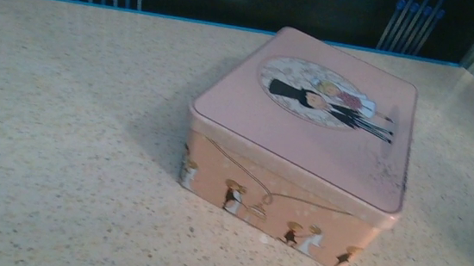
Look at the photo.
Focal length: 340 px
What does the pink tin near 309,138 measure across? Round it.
Just about 17 cm.
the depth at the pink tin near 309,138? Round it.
27 cm from the camera.
